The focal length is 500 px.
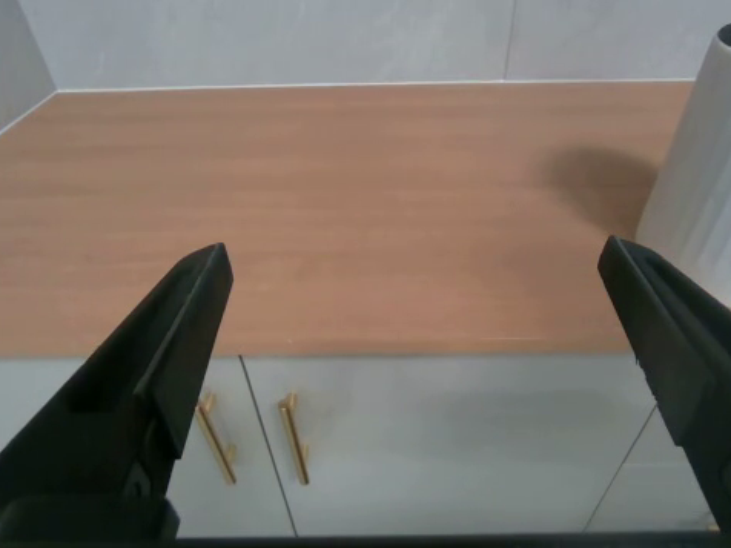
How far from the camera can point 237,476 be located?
1.915 feet

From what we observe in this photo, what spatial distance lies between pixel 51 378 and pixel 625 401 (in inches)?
20.99

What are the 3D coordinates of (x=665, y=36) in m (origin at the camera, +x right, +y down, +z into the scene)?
(0.499, -0.396, 0.803)

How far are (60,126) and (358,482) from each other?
26.44 inches

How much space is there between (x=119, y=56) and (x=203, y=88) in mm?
139

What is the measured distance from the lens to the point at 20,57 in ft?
2.594

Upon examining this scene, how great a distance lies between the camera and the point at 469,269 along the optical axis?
470 millimetres

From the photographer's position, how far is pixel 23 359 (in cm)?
40.9

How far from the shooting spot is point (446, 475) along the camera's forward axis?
23.20 inches

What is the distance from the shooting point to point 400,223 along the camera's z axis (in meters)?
0.532

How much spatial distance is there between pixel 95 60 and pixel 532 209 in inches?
29.70

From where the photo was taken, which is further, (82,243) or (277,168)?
(277,168)

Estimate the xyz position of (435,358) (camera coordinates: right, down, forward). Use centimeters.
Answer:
(6.1, 7.3, 42.7)

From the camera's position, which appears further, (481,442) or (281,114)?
(281,114)

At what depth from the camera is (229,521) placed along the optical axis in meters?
0.686

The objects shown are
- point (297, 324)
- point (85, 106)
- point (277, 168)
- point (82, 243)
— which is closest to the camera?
point (297, 324)

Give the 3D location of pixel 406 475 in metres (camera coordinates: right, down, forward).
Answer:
(0.049, 0.241, 0.588)

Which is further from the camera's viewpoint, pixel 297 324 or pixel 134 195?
pixel 134 195

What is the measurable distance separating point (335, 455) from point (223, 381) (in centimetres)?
17.4

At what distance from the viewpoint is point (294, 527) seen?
27.34 inches

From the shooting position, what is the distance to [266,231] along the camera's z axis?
1.729 ft

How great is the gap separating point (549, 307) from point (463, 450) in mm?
209

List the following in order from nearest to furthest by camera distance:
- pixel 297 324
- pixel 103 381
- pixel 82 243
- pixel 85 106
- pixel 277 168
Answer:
pixel 103 381 → pixel 297 324 → pixel 82 243 → pixel 277 168 → pixel 85 106
